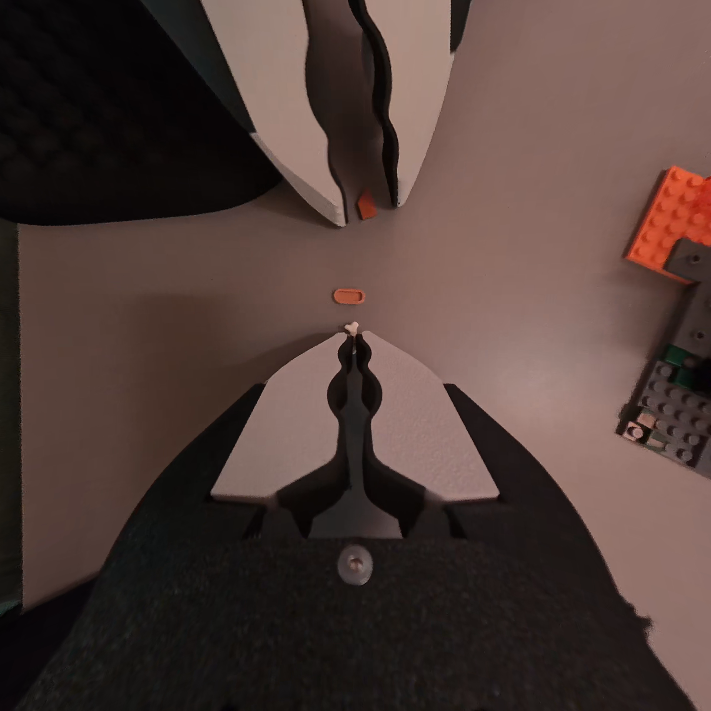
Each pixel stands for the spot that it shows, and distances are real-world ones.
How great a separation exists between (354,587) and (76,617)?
178mm

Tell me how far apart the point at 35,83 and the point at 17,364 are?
13.8 cm

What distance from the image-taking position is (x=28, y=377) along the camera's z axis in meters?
0.158

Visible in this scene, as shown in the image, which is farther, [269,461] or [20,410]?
[20,410]

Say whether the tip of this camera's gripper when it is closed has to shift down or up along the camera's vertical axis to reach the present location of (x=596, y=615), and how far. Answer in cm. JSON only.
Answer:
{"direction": "down", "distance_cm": 5.0}

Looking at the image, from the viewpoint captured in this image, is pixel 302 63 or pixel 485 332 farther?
pixel 485 332

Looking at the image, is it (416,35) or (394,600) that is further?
(416,35)

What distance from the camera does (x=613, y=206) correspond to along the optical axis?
148 millimetres

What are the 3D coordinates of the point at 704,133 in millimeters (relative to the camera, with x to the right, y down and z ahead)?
(171, -109, 146)

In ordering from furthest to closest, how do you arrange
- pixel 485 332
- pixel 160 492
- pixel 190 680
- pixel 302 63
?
pixel 485 332
pixel 302 63
pixel 160 492
pixel 190 680

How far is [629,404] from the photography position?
0.146m

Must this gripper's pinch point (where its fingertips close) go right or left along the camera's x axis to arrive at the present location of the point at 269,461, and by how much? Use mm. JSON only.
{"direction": "left", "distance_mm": 21}

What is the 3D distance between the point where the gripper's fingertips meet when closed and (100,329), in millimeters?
136

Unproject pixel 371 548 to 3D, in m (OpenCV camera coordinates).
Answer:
(0.003, 0.033, 0.052)

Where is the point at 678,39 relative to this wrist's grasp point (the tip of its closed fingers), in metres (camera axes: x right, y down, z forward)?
(0.159, -0.147, 0.003)

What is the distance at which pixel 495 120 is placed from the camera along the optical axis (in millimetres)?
151

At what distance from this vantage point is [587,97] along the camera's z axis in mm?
149

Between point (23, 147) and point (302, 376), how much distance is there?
17.8 centimetres

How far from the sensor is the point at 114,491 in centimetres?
15.6

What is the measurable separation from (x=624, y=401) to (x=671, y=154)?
0.124 metres

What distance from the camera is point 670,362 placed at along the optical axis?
140mm

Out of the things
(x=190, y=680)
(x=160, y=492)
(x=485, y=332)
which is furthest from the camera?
(x=485, y=332)

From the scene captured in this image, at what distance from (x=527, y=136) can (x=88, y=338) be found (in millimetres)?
250

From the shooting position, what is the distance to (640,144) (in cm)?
14.8

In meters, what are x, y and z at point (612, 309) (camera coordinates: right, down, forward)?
(0.127, -0.023, 0.147)

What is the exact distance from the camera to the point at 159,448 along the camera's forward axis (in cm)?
15.5

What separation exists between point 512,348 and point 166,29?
16.9cm
